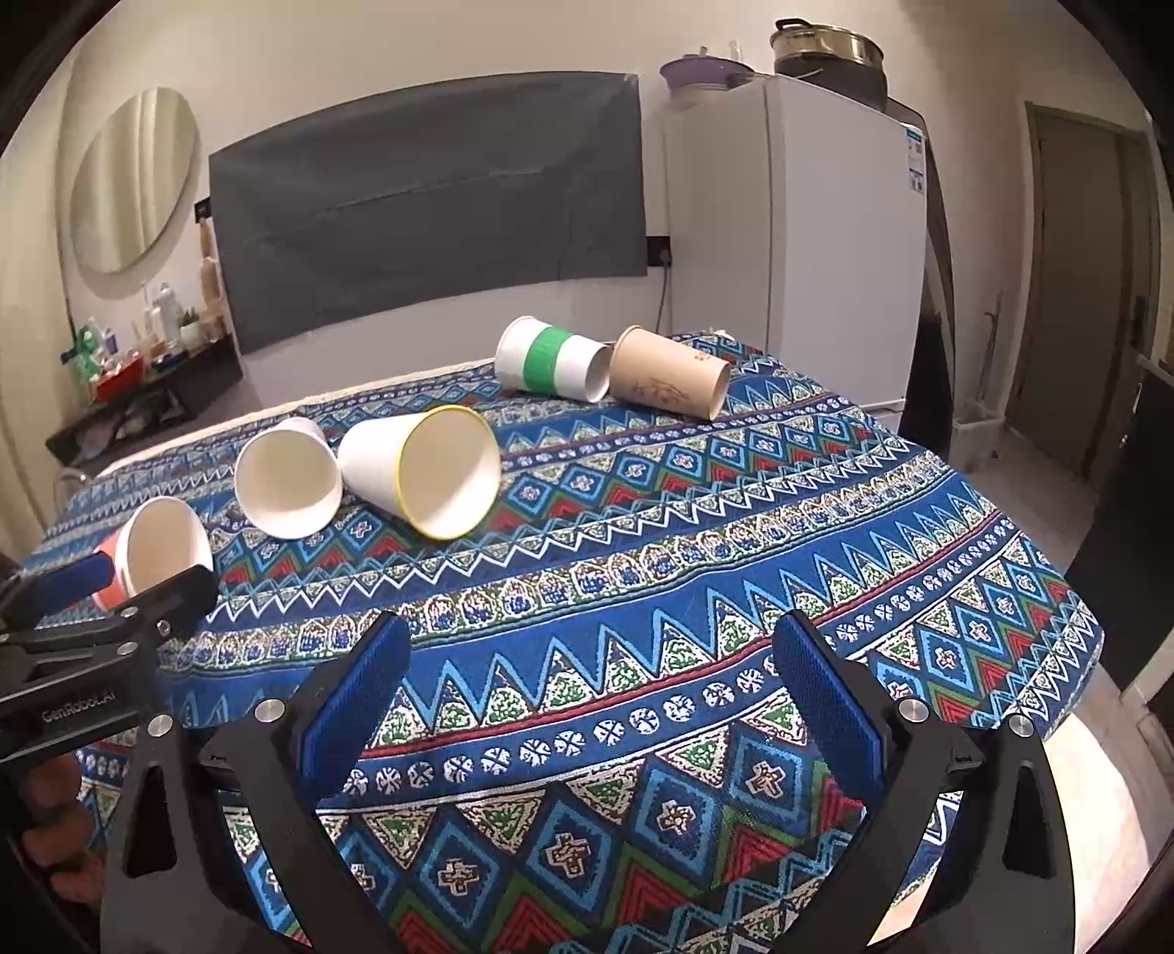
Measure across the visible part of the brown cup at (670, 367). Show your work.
Physical size ~ 5.7 cm
Endpoints: (660, 409), (677, 342)
Size in the image = sqrt((677 - 660)**2 + (409 - 342)**2) = 69 px
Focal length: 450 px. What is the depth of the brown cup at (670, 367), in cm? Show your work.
Depth = focal length * physical size / size in the image = 450 * 5.7 / 69 = 37.2 cm
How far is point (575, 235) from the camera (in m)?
1.04
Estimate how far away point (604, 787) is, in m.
0.13
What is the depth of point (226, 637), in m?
0.18
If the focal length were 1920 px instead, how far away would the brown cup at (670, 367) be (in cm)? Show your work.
Depth = focal length * physical size / size in the image = 1920 * 5.7 / 69 = 158.6 cm
